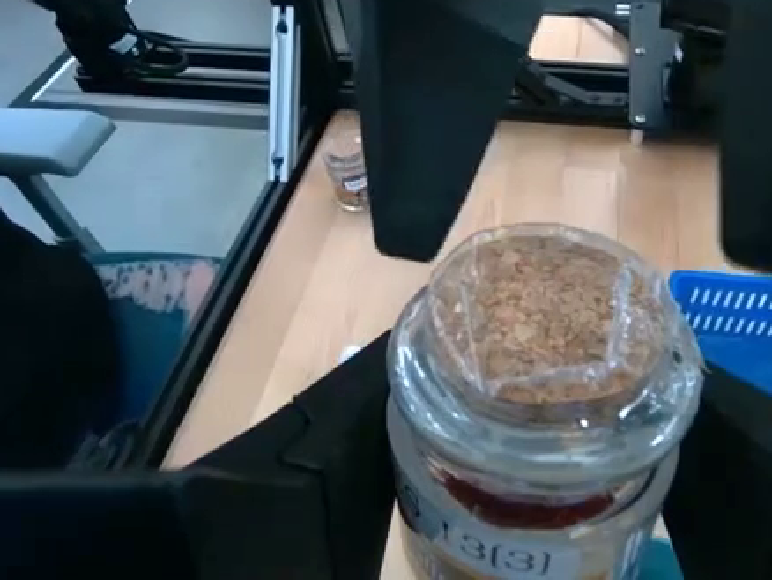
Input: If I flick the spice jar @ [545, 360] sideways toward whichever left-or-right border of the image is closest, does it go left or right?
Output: right
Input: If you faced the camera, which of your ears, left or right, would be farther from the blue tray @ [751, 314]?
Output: right
